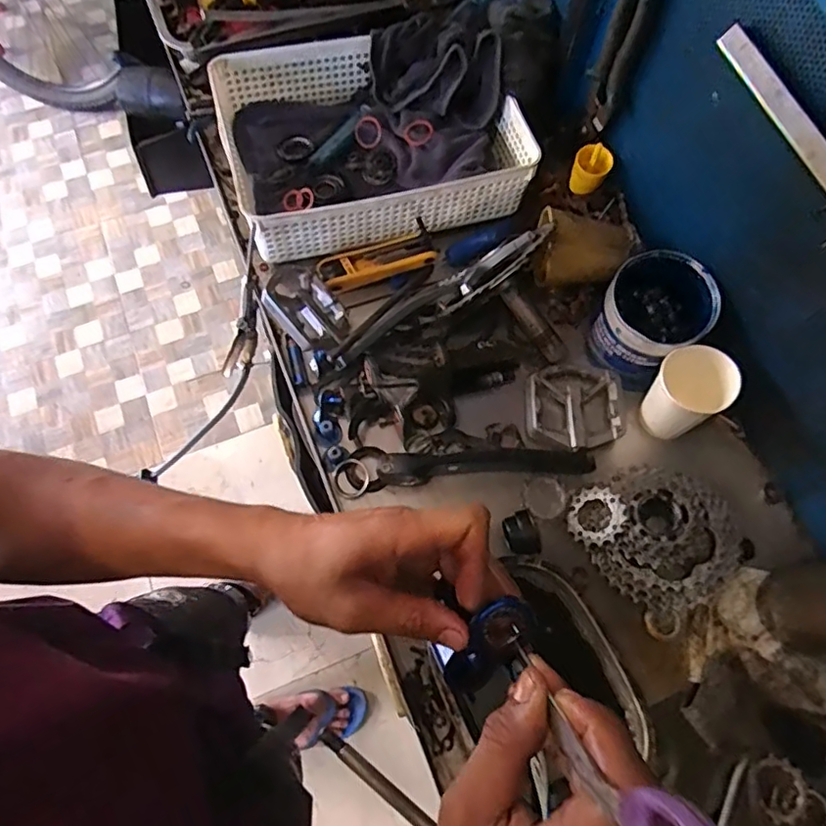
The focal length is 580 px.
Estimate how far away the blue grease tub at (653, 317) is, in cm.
59.6
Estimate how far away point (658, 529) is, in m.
0.53
